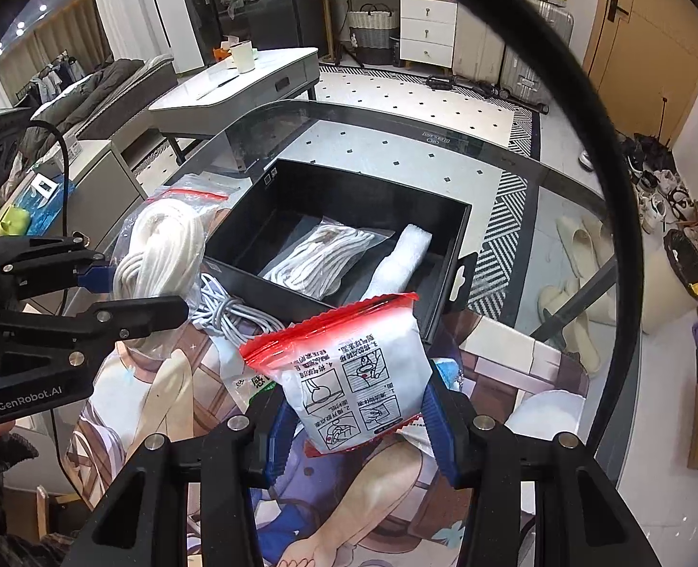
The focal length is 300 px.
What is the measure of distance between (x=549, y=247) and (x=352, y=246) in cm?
80.9

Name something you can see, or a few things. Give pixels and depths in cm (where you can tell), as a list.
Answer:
- red-topped white packet (361, 371): 9.2 cm
- coiled white cable (232, 313)
- white foam roll (404, 261): 22.6 cm
- black box (452, 263): 17.8 cm

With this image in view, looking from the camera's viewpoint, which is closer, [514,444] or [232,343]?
[514,444]

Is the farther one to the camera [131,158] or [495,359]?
[131,158]

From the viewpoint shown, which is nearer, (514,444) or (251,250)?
(514,444)

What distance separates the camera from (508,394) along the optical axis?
0.199 meters

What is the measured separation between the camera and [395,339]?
0.095 metres

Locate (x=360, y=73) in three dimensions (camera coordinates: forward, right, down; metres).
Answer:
(1.541, 0.059, -1.350)

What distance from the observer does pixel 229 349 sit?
23.7 cm

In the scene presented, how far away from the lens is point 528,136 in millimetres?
1106

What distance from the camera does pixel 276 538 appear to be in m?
0.154

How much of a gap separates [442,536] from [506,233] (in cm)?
84.8

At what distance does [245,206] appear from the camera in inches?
9.10

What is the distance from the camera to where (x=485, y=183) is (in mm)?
883

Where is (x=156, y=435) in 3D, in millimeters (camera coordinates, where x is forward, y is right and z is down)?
(65, -58, 44)

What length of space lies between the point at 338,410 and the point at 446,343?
158mm

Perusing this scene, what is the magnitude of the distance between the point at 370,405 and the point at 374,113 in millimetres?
467

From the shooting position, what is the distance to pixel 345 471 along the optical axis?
0.182 m
